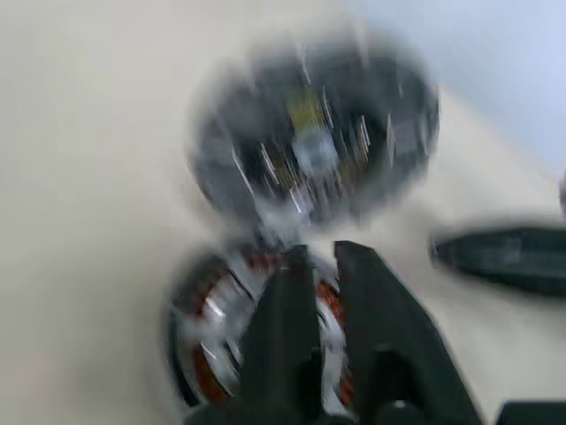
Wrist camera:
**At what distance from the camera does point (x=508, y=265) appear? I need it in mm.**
134 mm

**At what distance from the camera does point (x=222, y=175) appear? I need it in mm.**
124 mm

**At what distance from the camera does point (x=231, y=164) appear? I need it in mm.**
122 mm

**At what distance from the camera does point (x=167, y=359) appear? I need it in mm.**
120 mm

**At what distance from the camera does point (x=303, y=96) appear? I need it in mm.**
110 mm

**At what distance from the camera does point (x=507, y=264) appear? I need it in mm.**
134 mm

